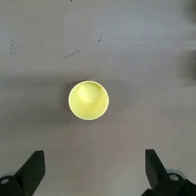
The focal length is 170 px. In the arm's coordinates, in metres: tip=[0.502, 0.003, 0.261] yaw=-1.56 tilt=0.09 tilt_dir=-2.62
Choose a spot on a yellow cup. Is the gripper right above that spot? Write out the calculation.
Yellow cup: pixel (88, 100)
Where the gripper would land: (97, 96)
Offset right in the picture: about -0.020 m
Offset up in the picture: about -0.010 m
Picture right, in the arm's axes = (cos(yaw), sin(yaw)) = (cos(-1.56), sin(-1.56)) = (0.011, -1.000)
Picture up, in the arm's axes = (-sin(yaw), cos(yaw)) = (1.000, 0.011)
Move = offset right * picture right + offset up * picture up = -0.020 * (0.011, -1.000) + (-0.010) * (1.000, 0.011) = (-0.010, 0.020) m
New position = tip + move = (0.502, 0.003) + (-0.010, 0.020) = (0.492, 0.023) m
Distance to move = sqrt((-0.010)^2 + 0.020^2) = 0.022 m
Lined up (within 0.02 m)? 0.022 >= 0.02, so no
